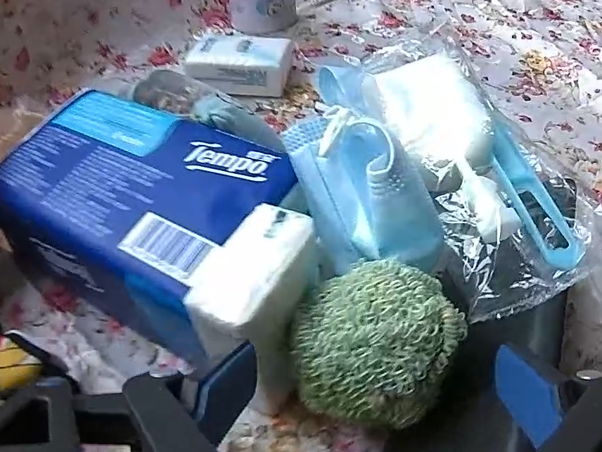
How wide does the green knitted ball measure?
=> ~0.054 metres
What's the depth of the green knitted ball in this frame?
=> ~0.162 metres
